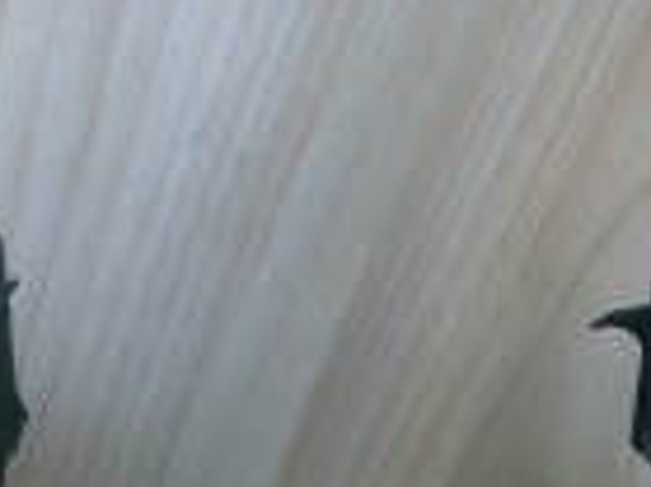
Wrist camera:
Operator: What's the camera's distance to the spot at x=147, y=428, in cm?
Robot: 14.1 centimetres
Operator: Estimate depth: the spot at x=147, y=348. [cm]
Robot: 14.4 centimetres
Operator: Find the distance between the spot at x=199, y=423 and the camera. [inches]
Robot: 5.5 inches
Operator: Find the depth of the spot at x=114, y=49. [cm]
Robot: 15.7 centimetres
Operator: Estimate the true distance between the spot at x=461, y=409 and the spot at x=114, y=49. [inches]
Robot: 3.0 inches
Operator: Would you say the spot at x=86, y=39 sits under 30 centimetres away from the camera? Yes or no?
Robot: Yes
